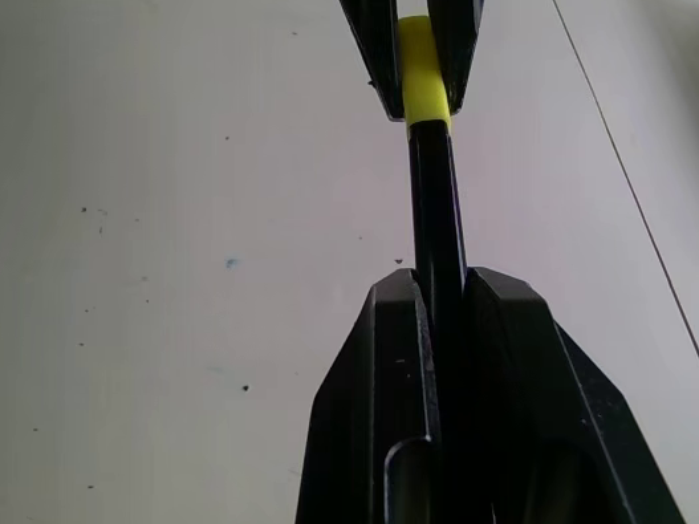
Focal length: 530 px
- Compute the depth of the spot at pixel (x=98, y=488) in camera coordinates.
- roughly 16.1cm
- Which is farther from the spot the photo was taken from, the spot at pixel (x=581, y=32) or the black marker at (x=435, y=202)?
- the spot at pixel (x=581, y=32)
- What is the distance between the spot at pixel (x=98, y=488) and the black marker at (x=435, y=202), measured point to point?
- roughly 13.9cm
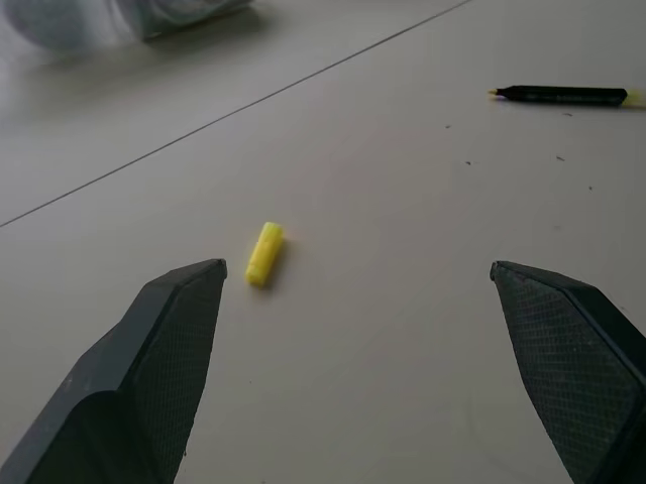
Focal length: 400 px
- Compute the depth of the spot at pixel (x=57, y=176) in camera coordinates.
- roughly 23.5cm
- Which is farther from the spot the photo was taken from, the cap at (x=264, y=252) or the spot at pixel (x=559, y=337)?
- the cap at (x=264, y=252)
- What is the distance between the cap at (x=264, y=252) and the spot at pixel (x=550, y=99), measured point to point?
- roughly 23.6cm
